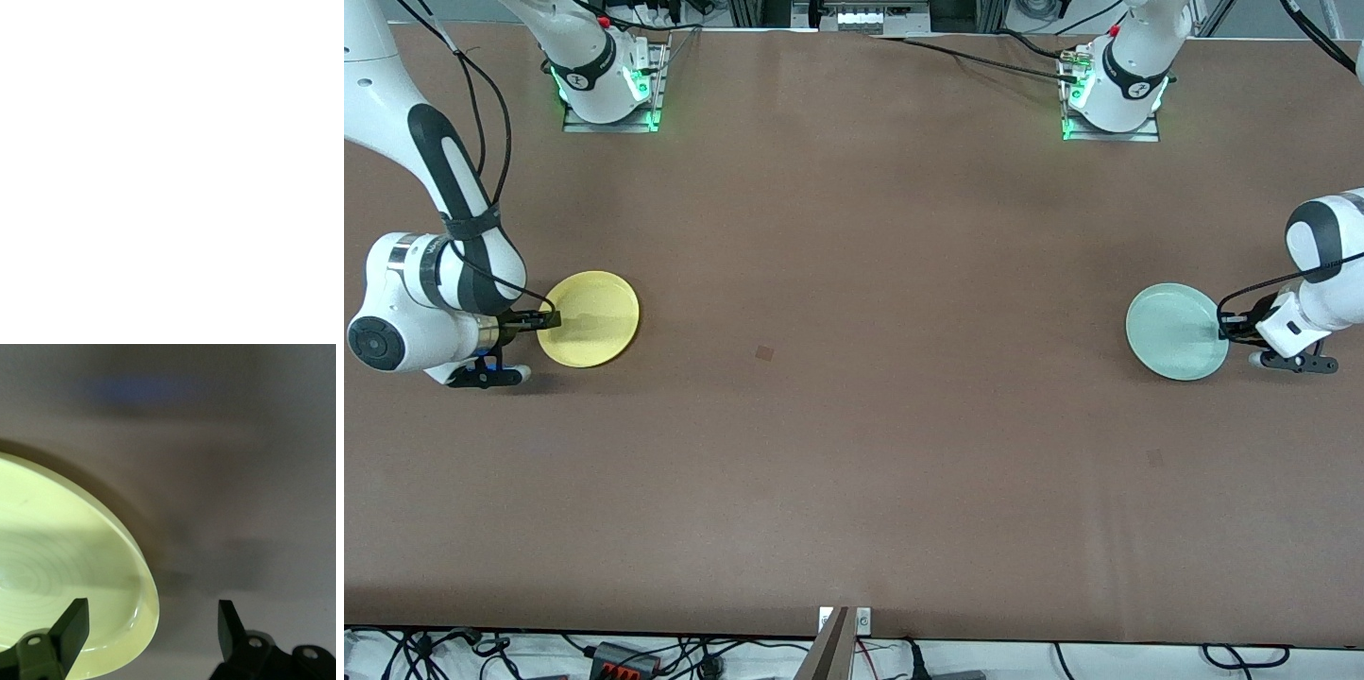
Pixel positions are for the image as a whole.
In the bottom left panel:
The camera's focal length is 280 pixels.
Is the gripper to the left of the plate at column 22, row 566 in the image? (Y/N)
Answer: N
